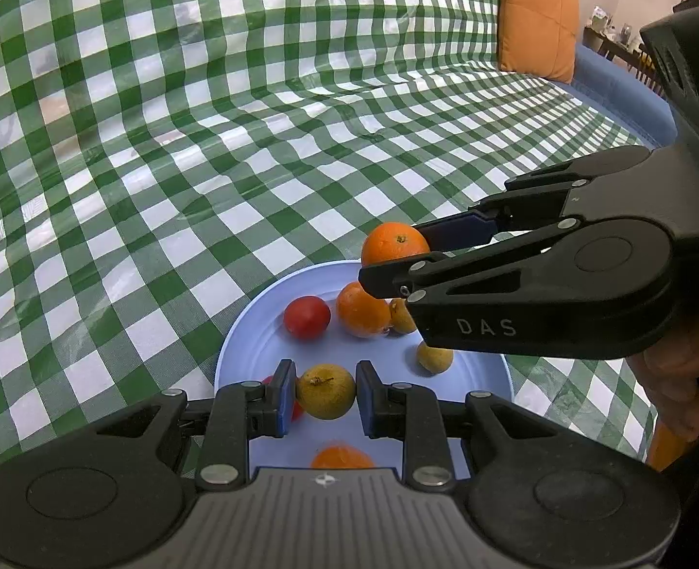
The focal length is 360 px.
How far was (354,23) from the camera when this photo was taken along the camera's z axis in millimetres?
489

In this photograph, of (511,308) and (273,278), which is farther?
(273,278)

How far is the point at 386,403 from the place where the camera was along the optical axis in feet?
0.341

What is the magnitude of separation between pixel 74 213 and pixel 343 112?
0.356 metres

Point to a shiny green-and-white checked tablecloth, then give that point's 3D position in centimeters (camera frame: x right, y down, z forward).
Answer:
(144,176), at (-21.7, -11.6, 32.7)

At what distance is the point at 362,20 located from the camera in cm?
49.3

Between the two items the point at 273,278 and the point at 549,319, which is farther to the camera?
the point at 273,278

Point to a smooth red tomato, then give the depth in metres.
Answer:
(307, 317), 0.248 metres

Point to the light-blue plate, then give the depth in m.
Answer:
[246,327], 0.236 m

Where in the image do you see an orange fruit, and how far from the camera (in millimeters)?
(338, 458), 185 millimeters

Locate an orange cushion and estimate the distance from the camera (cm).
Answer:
(537,18), 74.3 cm

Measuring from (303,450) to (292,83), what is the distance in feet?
1.652

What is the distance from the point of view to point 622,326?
0.232 ft

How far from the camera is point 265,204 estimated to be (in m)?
0.336

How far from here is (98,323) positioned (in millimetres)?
231

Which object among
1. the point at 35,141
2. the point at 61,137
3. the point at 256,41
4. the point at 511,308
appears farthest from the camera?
the point at 256,41

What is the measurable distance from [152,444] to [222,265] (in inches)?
9.30

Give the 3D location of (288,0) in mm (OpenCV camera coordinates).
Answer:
(-80, -402, 389)

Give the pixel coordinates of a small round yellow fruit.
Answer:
(327, 391)

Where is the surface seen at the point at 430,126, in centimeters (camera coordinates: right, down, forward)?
(12.5, -23.7, 50.1)

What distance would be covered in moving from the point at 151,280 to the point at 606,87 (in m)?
1.496

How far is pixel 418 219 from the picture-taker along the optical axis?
1.205 ft

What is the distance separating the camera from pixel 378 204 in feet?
1.198
